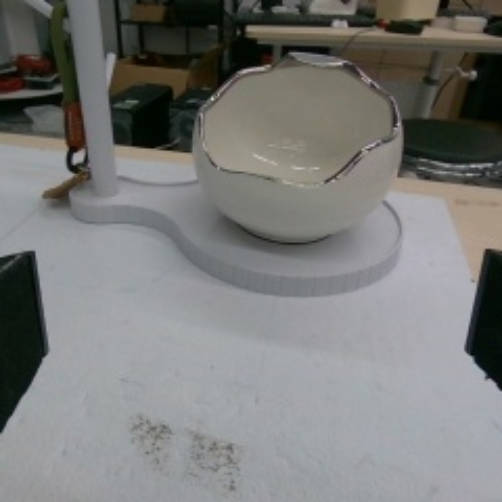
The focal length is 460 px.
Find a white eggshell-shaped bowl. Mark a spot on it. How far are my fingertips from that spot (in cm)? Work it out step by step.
Where the fingertips would meet: pixel (242, 285), depth ~ 11.2 cm
White eggshell-shaped bowl: pixel (298, 147), depth ~ 32.5 cm
Ahead = object depth - fingertip depth = 32.5 - 11.2 = 21.3 cm
Right of the fingertips ~ 5.7 cm
Down from the fingertips ~ -8.3 cm
Straight-line distance = sqrt(ahead**2 + right**2 + down**2) = sqrt(21.3**2 + 5.7**2 + (-8.3)**2) = 23.6 cm
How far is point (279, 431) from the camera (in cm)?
19.8
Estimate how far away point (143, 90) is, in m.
1.84
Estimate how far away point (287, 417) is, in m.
0.20
